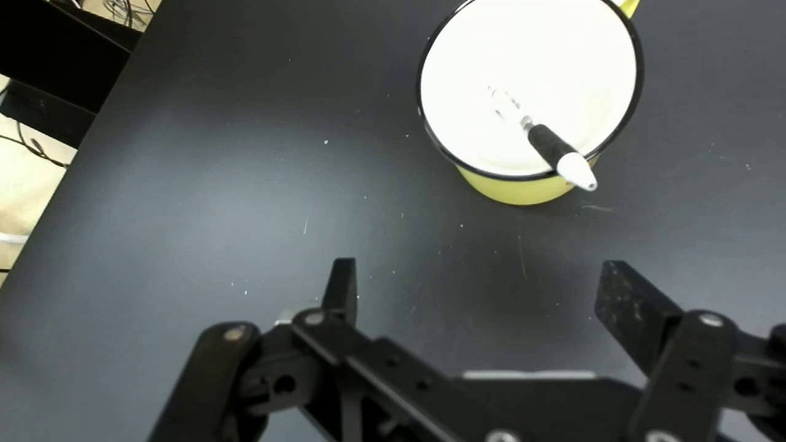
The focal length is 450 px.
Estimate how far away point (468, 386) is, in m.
0.09
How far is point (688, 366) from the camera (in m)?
0.09
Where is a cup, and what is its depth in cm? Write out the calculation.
Position in the image: (547, 50)
Opposite edges: (417, 102), (637, 102)
Apparent span = 637 - 417 = 220 px
Real span ≈ 9.2 cm
Distance = focal length * real span / apparent span = 450 * 9.2 / 220 = 18.8 cm
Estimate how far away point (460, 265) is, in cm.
28.0
